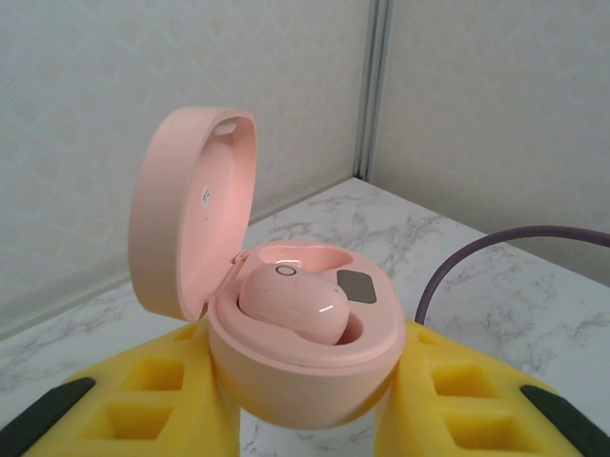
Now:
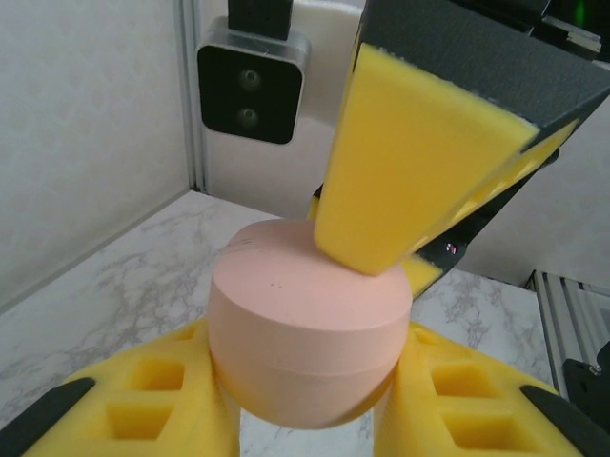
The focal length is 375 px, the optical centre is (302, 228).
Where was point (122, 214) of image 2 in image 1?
[294, 188]
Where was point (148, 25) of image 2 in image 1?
[345, 22]
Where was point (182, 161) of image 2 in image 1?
[351, 149]
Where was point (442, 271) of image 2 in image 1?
moved
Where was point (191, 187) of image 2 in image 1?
[354, 174]
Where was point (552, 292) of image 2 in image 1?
out of view
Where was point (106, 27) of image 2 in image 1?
[313, 23]
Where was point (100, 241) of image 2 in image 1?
[274, 207]
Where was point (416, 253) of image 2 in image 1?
out of view
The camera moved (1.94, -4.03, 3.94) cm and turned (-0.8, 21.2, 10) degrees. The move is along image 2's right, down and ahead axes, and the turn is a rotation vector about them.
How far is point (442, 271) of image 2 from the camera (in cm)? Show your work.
Same point in image 1: it moved, so can't triangulate
Depth by eye: about 14.4 cm
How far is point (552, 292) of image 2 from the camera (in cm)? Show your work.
Same point in image 1: out of view, so can't triangulate
Depth by eye: about 64.2 cm
